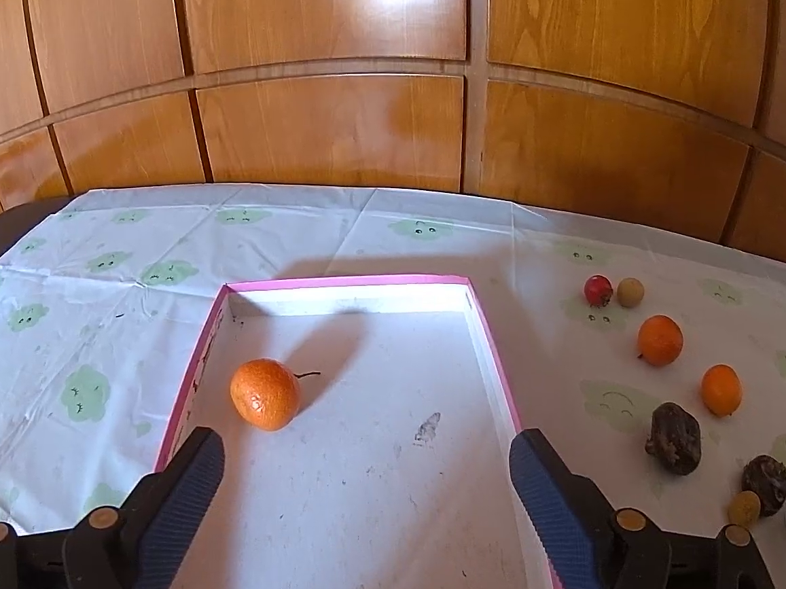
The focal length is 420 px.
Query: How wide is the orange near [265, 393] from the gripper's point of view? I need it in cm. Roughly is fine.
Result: 4cm
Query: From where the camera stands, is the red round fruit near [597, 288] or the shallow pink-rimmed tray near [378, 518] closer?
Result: The shallow pink-rimmed tray
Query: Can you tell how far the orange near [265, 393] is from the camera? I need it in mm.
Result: 216mm
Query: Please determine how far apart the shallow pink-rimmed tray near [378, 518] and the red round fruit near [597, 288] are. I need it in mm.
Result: 258mm
